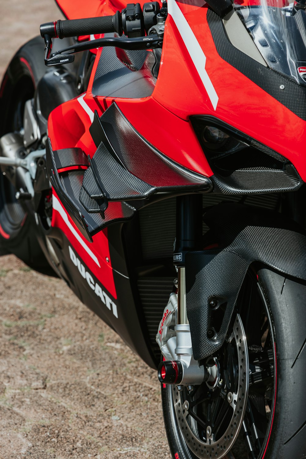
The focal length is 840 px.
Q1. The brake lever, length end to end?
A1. around 0.22m

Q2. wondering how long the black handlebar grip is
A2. around 0.12m

